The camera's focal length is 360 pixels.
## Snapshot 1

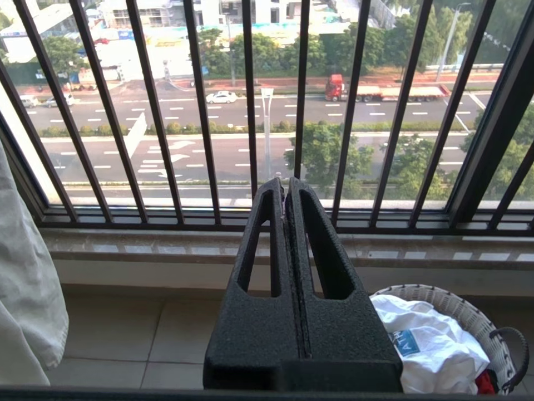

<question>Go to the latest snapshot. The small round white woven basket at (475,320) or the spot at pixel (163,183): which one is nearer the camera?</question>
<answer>The small round white woven basket at (475,320).</answer>
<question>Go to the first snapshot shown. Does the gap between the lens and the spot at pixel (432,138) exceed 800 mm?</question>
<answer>Yes.</answer>
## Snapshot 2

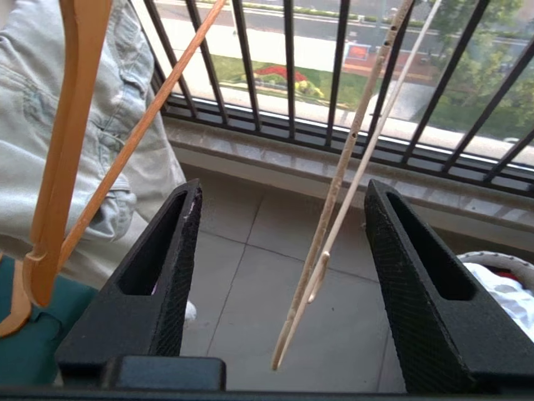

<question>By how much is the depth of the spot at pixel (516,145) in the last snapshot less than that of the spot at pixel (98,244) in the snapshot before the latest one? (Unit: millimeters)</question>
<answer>187 mm.</answer>
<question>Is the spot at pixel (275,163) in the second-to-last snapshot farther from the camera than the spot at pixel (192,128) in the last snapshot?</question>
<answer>No.</answer>
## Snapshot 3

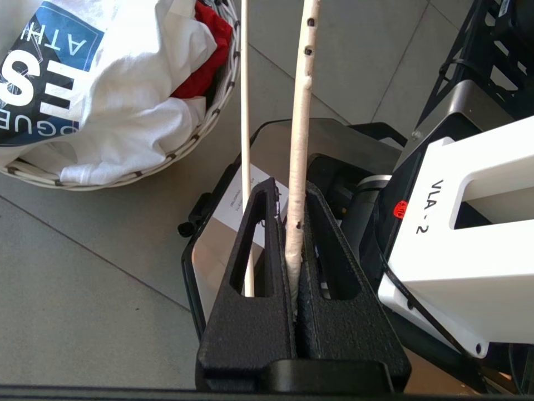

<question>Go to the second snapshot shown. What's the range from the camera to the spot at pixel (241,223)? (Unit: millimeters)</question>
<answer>1493 mm.</answer>
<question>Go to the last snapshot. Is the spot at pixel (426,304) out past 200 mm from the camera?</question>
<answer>Yes.</answer>
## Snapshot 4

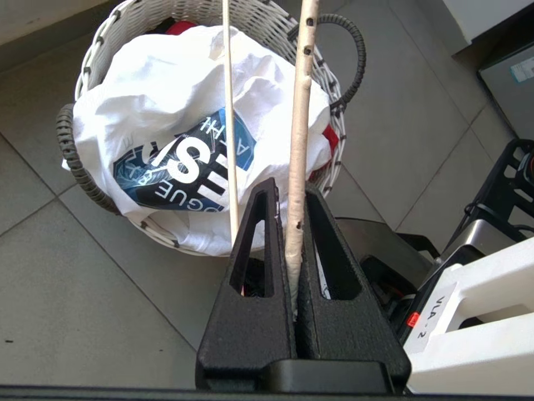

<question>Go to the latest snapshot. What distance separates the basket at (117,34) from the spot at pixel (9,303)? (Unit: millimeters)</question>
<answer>471 mm.</answer>
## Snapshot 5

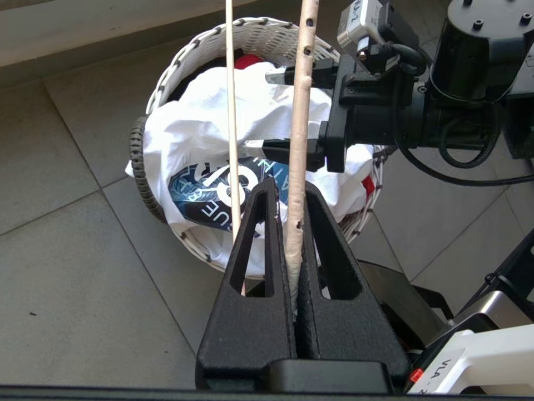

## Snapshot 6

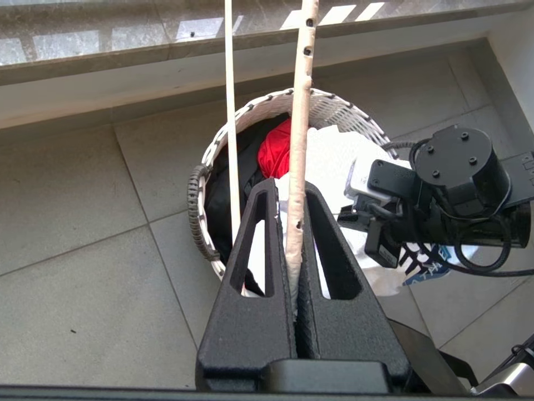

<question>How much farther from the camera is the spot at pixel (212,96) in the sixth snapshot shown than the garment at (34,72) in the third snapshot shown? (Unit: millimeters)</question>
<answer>570 mm.</answer>
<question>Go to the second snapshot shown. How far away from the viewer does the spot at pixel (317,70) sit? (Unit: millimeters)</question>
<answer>995 mm.</answer>
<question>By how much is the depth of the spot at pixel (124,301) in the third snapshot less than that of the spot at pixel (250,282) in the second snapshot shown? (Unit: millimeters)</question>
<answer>748 mm.</answer>
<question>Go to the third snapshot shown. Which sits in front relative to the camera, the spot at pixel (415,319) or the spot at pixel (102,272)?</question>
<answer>The spot at pixel (415,319).</answer>
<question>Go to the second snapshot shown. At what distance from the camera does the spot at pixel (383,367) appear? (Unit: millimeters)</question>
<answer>1252 mm.</answer>
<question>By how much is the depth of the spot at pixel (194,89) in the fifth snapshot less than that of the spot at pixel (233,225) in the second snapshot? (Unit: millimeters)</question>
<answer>1106 mm.</answer>
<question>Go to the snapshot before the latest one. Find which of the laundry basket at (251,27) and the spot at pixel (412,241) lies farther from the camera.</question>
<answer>The spot at pixel (412,241).</answer>
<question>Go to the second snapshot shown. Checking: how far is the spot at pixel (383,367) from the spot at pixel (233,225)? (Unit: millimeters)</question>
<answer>762 mm.</answer>
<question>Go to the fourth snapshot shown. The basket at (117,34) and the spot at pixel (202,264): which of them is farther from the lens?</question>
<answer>The spot at pixel (202,264).</answer>
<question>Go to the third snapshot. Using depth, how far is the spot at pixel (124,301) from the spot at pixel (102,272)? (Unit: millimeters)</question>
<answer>68 mm.</answer>
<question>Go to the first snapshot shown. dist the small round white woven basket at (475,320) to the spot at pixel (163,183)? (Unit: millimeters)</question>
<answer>967 mm.</answer>
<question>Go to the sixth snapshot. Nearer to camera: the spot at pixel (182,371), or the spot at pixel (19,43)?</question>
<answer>The spot at pixel (19,43).</answer>
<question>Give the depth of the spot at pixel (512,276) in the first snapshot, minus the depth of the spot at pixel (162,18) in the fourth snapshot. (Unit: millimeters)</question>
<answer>742 mm.</answer>
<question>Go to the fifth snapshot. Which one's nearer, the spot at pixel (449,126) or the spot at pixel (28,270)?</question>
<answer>The spot at pixel (449,126).</answer>
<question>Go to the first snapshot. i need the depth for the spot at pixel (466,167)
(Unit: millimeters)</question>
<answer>1077 mm.</answer>
